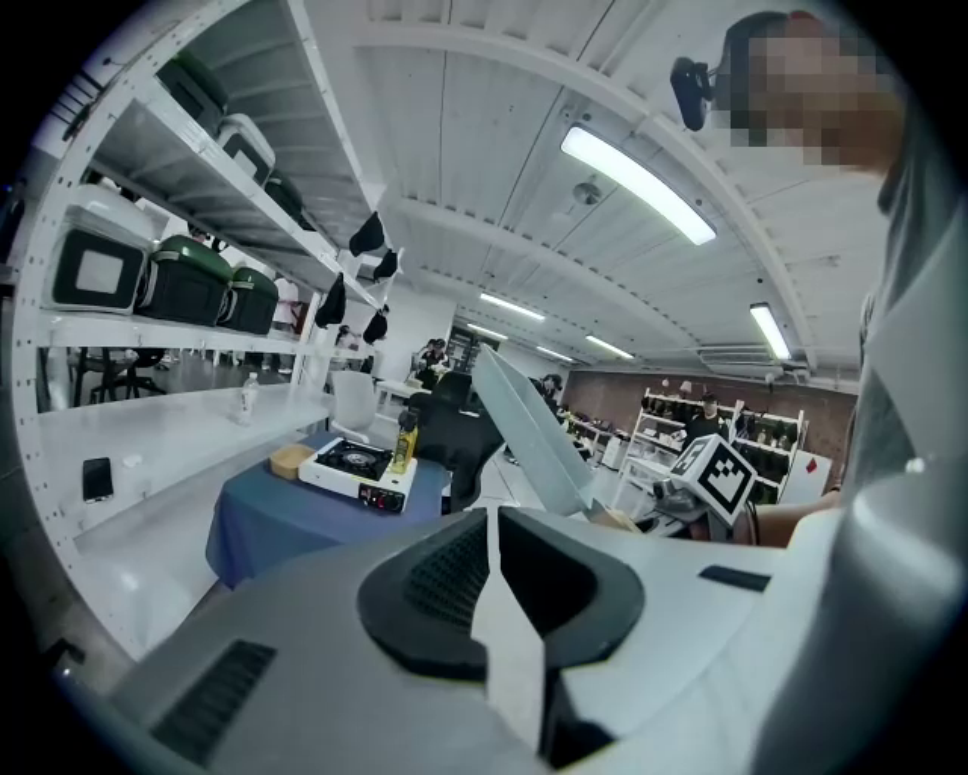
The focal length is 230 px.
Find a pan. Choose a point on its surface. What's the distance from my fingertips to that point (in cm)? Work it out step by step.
Where the fingertips would meet: at (504, 495), depth ≈ 11.0 cm
Pan: at (530, 430), depth ≈ 20.3 cm
Ahead = object depth - fingertip depth = 20.3 - 11.0 = 9.3 cm
Right of the fingertips ≈ 3.0 cm
Down from the fingertips ≈ -1.7 cm
Total distance = √(ahead² + right² + down²) = √(9.3² + 3.0² + (-1.7)²) = 9.9 cm
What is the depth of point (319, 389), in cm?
181.8
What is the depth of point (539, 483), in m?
0.195
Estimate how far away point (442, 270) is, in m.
3.956
